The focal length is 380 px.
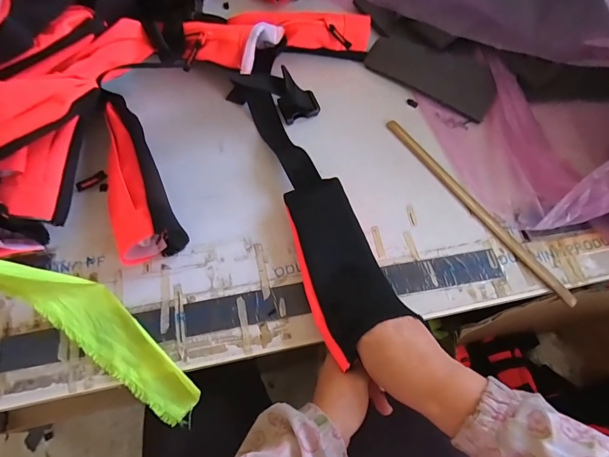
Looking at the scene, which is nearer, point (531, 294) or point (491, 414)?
point (491, 414)

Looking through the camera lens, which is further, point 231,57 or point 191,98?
point 191,98

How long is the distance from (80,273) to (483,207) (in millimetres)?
522

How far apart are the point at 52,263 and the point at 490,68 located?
673mm

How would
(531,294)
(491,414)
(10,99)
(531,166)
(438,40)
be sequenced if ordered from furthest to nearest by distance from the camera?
(438,40) > (531,166) > (531,294) > (10,99) > (491,414)

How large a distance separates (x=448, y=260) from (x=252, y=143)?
12.35 inches

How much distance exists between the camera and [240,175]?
1.708 feet

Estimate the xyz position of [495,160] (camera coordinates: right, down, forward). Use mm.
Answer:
(273, -97, 529)

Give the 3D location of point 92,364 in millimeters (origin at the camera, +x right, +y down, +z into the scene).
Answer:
(-232, 149, 417)

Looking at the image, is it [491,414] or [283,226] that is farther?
[283,226]

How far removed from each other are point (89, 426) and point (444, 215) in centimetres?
107.0

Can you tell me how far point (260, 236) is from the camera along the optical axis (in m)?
0.487

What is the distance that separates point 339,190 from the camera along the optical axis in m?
0.477

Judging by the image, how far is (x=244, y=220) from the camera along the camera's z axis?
0.493 meters

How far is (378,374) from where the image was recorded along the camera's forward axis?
1.162 feet

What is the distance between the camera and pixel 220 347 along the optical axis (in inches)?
16.93

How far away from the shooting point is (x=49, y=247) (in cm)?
46.8

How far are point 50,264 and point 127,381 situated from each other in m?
0.181

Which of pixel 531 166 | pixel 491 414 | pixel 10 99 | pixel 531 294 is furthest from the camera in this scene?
pixel 531 166

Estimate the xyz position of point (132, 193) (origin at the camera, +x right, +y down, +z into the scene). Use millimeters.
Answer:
(-201, -41, 445)

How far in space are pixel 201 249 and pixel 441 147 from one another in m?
0.368

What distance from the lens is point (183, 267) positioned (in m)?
0.468

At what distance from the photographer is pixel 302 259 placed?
44.4 cm
